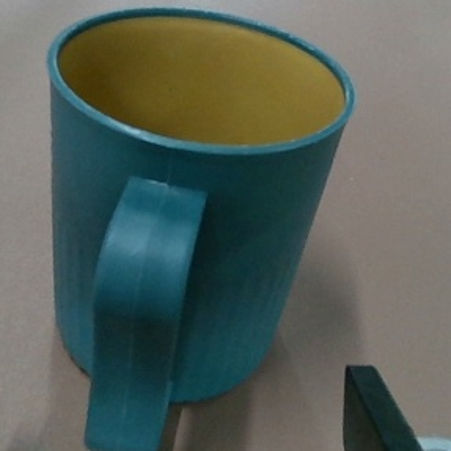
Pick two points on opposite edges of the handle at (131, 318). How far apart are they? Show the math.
True size ≈ 1.7 cm
Edge pixels: (95, 312), (178, 327)
Size in the image = √((178 − 95)² + (327 − 312)²) = 84 px
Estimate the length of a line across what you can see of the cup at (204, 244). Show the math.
True size ≈ 11.6 cm
Edge pixels: (200, 11), (208, 396)
Size in the image = √((208 − 200)² + (396 − 11)²) = 385 px
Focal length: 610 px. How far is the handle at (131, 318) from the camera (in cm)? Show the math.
Distance from the camera = focal length × true size ÷ size in the image = 610 × 1.7 ÷ 84 = 12.3 cm
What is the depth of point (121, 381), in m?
0.13
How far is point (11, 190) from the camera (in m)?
0.25
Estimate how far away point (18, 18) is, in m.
0.40
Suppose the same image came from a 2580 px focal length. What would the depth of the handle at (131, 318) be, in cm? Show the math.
Distance from the camera = focal length × true size ÷ size in the image = 2580 × 1.7 ÷ 84 = 52.2 cm
